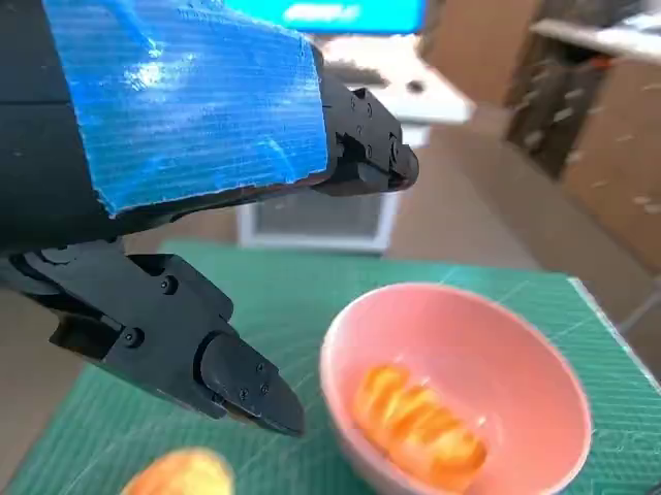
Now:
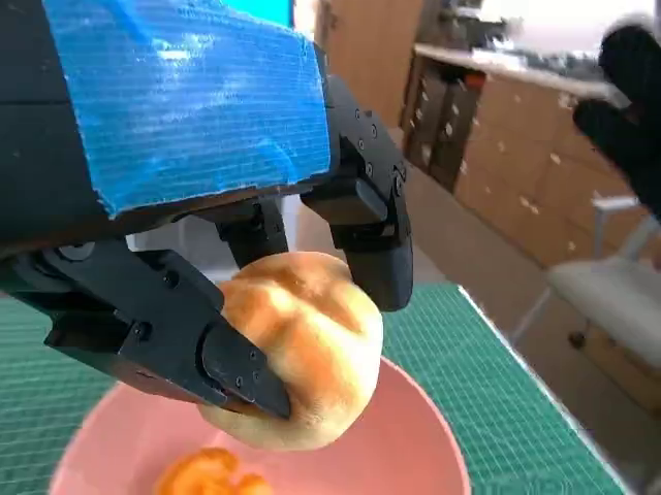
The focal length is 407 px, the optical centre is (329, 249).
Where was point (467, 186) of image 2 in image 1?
[575, 176]
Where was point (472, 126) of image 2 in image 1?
[589, 111]
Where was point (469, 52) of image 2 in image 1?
[596, 31]
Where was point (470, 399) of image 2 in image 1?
[579, 370]
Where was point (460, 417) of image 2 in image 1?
hidden
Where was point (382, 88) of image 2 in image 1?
[490, 66]
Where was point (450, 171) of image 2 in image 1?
[558, 158]
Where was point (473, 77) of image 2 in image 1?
[597, 60]
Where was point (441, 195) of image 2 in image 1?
[543, 183]
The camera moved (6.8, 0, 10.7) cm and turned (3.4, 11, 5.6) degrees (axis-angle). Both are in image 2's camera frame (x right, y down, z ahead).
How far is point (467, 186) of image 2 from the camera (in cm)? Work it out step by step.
Same point in image 1: (575, 176)
Lens distortion: small
Corrected for the turn = (575, 176) rotated by (-3.4, -11, -5.6) degrees = (471, 188)
Disparity in x = 471 − 467 = 4 px, too small to triangulate
Depth ≈ 252.5 cm
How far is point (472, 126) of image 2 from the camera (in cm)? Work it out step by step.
Same point in image 1: (589, 111)
Lens distortion: small
Corrected for the turn = (589, 111) rotated by (-3.4, -11, -5.6) degrees = (475, 130)
Disparity in y = 130 − 126 = 4 px, too small to triangulate
Depth ≈ 246.2 cm
